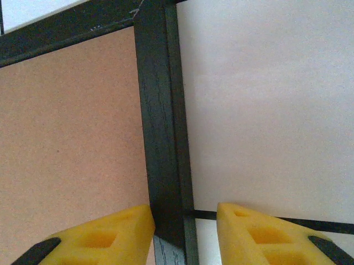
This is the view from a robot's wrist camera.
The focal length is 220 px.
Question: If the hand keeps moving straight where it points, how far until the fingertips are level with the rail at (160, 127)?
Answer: 1.8 centimeters

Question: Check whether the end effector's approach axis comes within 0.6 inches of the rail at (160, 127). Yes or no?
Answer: no

